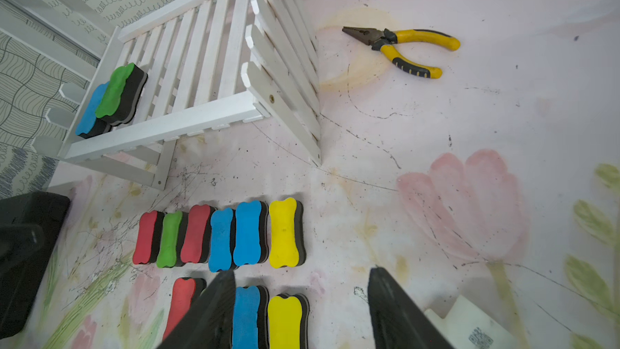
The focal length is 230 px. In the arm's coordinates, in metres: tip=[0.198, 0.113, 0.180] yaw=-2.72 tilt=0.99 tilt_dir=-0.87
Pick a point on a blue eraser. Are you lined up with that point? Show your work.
Blue eraser: pixel (250, 253)
Going straight down, the gripper lands at: (365, 279)
Error right in the image ≈ -0.127 m
Error up in the image ≈ 0.024 m
Image right, in the arm's axes = (cos(yaw), sin(yaw)) = (cos(-2.72), sin(-2.72)) = (-0.912, -0.409)
Image up, in the arm's axes = (-sin(yaw), cos(yaw)) = (0.409, -0.912)
Move = error right × image right + error up × image up = -0.127 × (-0.912, -0.409) + 0.024 × (0.409, -0.912) = (0.126, 0.030) m
Target = tip + move = (0.198, 0.113) + (0.126, 0.030) = (0.324, 0.143) m
Distance to move = √(0.126² + 0.030²) = 0.130 m
Lined up (within 0.02 m)? 0.130 ≥ 0.02, so no
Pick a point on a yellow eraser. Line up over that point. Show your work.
Yellow eraser: pixel (287, 309)
Going straight down, the gripper lands at: (365, 279)
Error right in the image ≈ -0.078 m
Error up in the image ≈ -0.027 m
Image right, in the arm's axes = (cos(yaw), sin(yaw)) = (cos(-2.72), sin(-2.72)) = (-0.912, -0.409)
Image up, in the arm's axes = (-sin(yaw), cos(yaw)) = (0.409, -0.912)
Move = error right × image right + error up × image up = -0.078 × (-0.912, -0.409) + (-0.027) × (0.409, -0.912) = (0.060, 0.057) m
Target = tip + move = (0.198, 0.113) + (0.060, 0.057) = (0.258, 0.170) m
Distance to move = √(0.060² + 0.057²) = 0.083 m
Lined up before moving (within 0.02 m)? 0.083 ≥ 0.02, so no
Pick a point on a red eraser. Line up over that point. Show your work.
Red eraser: pixel (146, 251)
Going straight down, the gripper lands at: (365, 279)
Error right in the image ≈ -0.307 m
Error up in the image ≈ 0.029 m
Image right, in the arm's axes = (cos(yaw), sin(yaw)) = (cos(-2.72), sin(-2.72)) = (-0.912, -0.409)
Image up, in the arm's axes = (-sin(yaw), cos(yaw)) = (0.409, -0.912)
Move = error right × image right + error up × image up = -0.307 × (-0.912, -0.409) + 0.029 × (0.409, -0.912) = (0.292, 0.099) m
Target = tip + move = (0.198, 0.113) + (0.292, 0.099) = (0.490, 0.212) m
Distance to move = √(0.292² + 0.099²) = 0.308 m
Lined up before moving (within 0.02 m)? 0.308 ≥ 0.02, so no
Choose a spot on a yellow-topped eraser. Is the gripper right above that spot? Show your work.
Yellow-topped eraser: pixel (287, 253)
Going straight down, the gripper lands at: (365, 279)
Error right in the image ≈ -0.077 m
Error up in the image ≈ 0.023 m
Image right, in the arm's axes = (cos(yaw), sin(yaw)) = (cos(-2.72), sin(-2.72)) = (-0.912, -0.409)
Image up, in the arm's axes = (-sin(yaw), cos(yaw)) = (0.409, -0.912)
Move = error right × image right + error up × image up = -0.077 × (-0.912, -0.409) + 0.023 × (0.409, -0.912) = (0.080, 0.011) m
Target = tip + move = (0.198, 0.113) + (0.080, 0.011) = (0.278, 0.124) m
Distance to move = √(0.080² + 0.011²) = 0.081 m
Lined up (within 0.02 m)? 0.081 ≥ 0.02, so no
